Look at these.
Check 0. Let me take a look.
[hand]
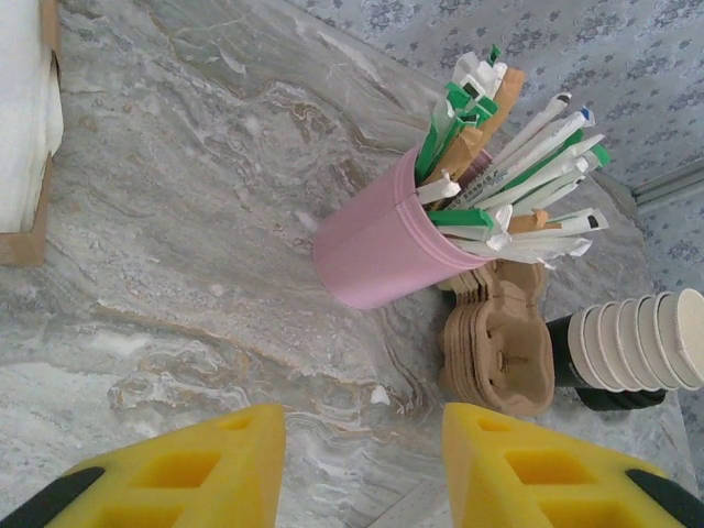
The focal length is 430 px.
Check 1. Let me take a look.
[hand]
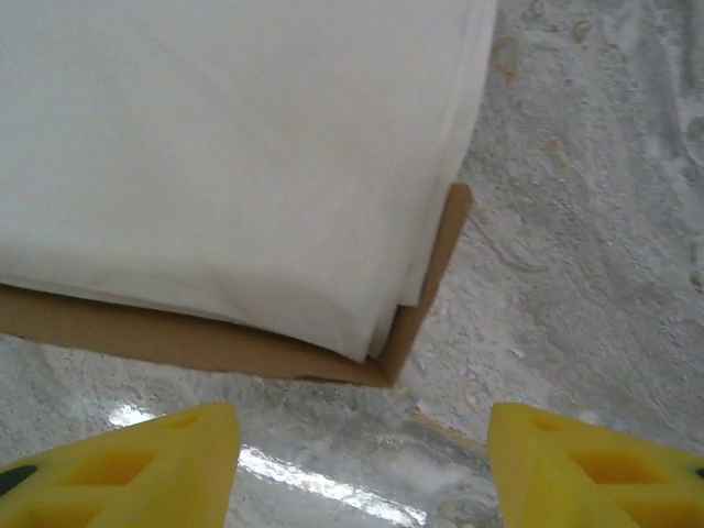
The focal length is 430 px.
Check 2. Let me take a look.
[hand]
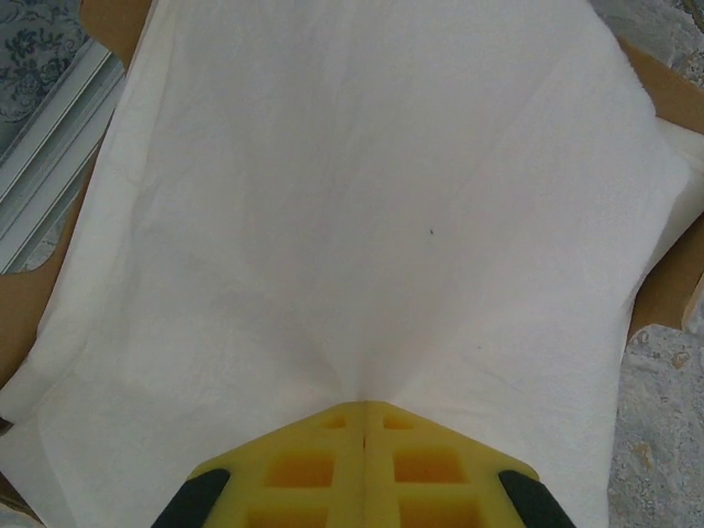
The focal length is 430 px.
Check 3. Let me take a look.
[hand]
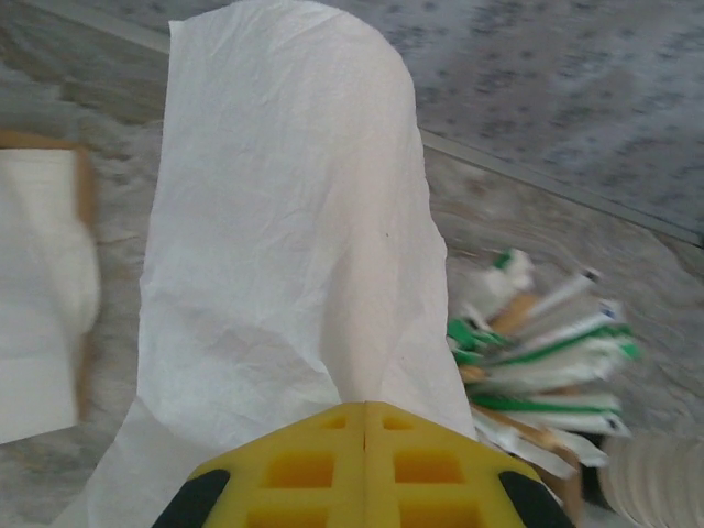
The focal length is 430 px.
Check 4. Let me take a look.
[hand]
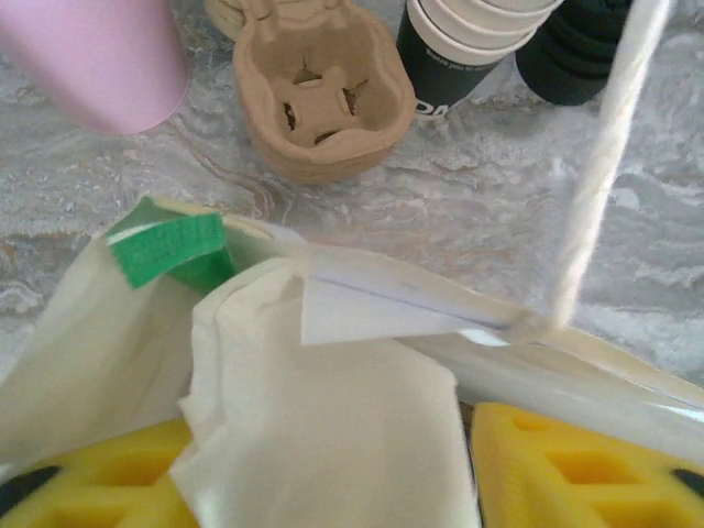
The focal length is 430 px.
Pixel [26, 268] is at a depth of 0.296 meters.
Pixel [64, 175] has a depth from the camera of 0.312 meters.
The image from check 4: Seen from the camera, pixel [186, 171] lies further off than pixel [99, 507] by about 0.270 meters.
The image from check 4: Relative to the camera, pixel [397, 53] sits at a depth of 0.284 meters.
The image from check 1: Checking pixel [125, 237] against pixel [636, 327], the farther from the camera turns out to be pixel [636, 327].
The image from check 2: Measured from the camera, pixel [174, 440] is 0.130 meters away.
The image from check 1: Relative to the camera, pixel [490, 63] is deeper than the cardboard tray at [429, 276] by 0.045 meters.
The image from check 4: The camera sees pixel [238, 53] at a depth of 0.262 meters.
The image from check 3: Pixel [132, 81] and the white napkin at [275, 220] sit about 0.394 meters from each other.
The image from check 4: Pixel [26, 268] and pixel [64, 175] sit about 0.072 meters from each other.
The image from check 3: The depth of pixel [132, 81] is 0.410 meters.
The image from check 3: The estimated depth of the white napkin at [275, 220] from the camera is 0.109 meters.
